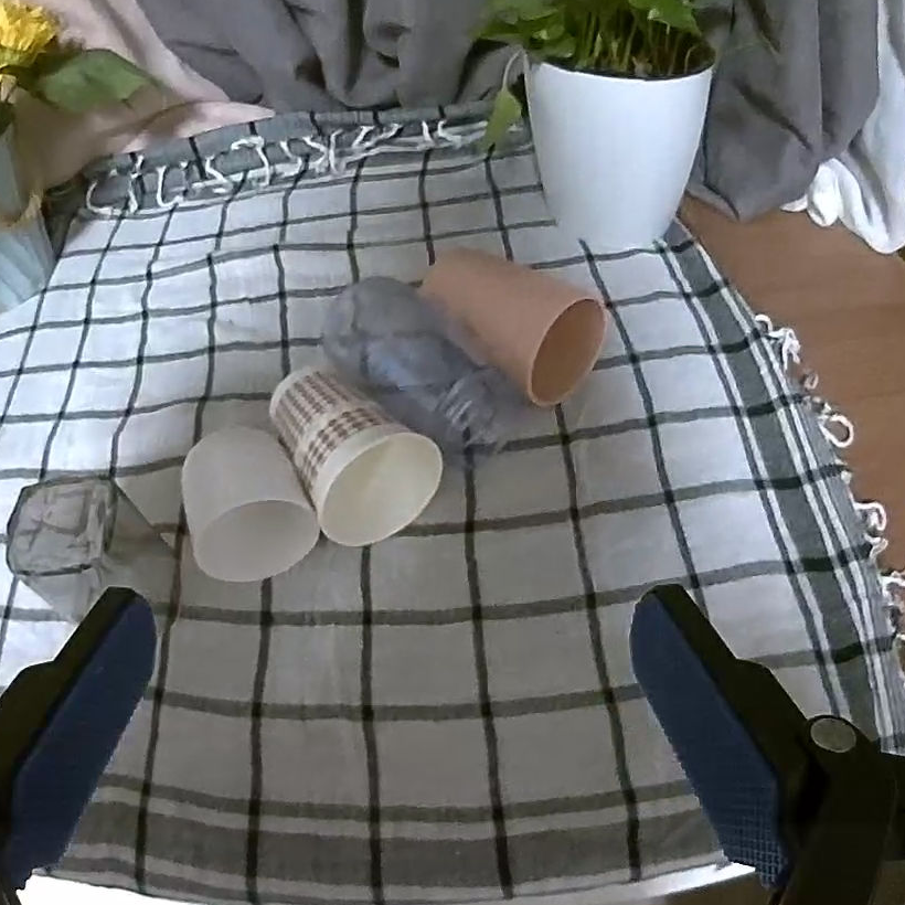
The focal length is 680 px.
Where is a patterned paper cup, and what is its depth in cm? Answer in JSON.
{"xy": [372, 475], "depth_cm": 34.2}
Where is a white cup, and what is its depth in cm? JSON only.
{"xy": [249, 519], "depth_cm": 32.9}
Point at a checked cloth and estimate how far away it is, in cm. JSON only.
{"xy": [422, 719], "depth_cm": 30.4}
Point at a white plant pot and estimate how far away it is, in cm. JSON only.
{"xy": [617, 146], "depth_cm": 42.2}
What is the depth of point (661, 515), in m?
0.354
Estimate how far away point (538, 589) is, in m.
0.339
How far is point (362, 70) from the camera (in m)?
0.585
